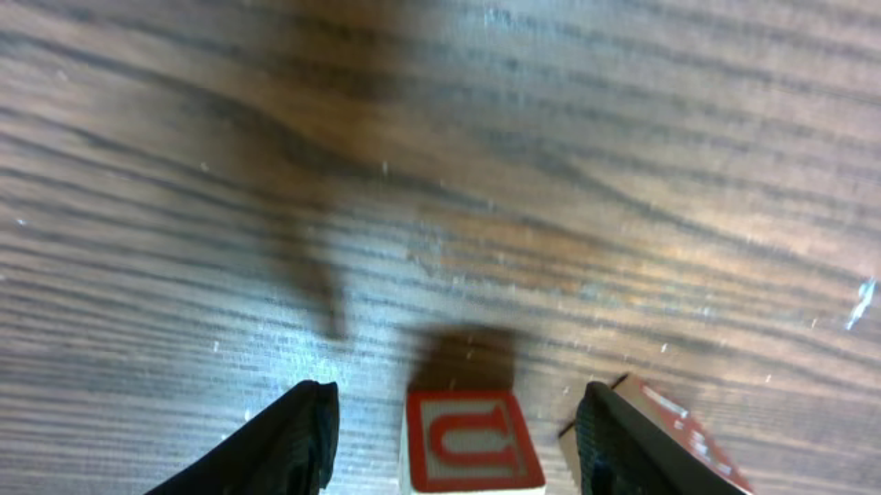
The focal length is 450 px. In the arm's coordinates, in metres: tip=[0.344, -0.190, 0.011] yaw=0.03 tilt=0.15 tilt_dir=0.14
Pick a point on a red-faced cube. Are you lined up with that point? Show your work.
Red-faced cube: pixel (465, 444)
Spot straight below the gripper: (426, 348)
Error right in the image ≈ 0.007 m
Error up in the image ≈ -0.014 m
Image right, in the arm's axes = (cos(yaw), sin(yaw)) = (cos(0.03), sin(0.03)) = (1.000, 0.030)
Image up, in the arm's axes = (-sin(yaw), cos(yaw)) = (-0.030, 1.000)
Move = error right · image right + error up · image up = 0.007 · (1.000, 0.030) + (-0.014) · (-0.030, 1.000) = (0.007, -0.014) m
Goal = tip + move = (0.344, -0.190) + (0.007, -0.014) = (0.351, -0.204) m
Distance to move = √(0.007² + (-0.014)²) = 0.016 m
Lined up (within 0.02 m)? 0.016 < 0.02, so yes
